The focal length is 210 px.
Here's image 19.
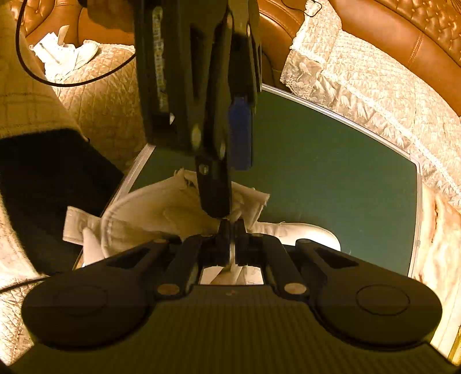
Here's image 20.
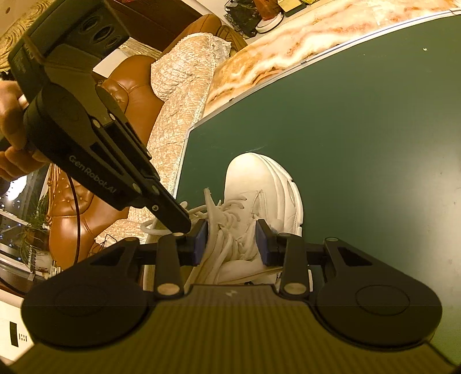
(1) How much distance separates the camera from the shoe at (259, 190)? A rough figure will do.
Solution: 11 in
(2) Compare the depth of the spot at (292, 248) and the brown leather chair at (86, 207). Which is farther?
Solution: the brown leather chair at (86, 207)
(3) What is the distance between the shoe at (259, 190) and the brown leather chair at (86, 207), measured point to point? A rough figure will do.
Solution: 53 in
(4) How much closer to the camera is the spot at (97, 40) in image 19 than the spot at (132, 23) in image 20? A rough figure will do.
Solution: 48 in
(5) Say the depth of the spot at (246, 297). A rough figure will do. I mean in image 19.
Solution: 2 in
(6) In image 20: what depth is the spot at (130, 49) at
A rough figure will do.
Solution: 78 in
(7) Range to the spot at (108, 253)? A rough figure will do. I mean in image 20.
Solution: 3 in
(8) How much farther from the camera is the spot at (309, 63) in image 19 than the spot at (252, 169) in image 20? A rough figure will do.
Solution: 13 in
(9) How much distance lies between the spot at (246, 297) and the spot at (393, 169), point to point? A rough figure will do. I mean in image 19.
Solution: 20 in
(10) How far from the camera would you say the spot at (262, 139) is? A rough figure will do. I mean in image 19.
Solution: 16 in
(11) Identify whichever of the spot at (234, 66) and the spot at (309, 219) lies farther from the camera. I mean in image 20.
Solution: the spot at (234, 66)
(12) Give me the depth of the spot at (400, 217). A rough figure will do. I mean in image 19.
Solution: 14 in
